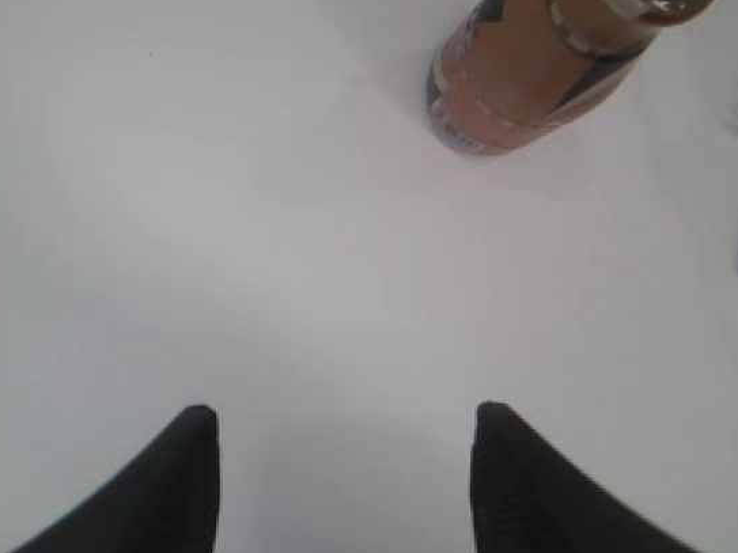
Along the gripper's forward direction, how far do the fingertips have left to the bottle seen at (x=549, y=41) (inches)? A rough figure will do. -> 5
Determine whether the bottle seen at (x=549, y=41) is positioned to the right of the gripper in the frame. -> Yes.
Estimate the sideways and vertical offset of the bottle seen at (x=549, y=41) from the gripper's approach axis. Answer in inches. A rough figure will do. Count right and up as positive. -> [2, 3]
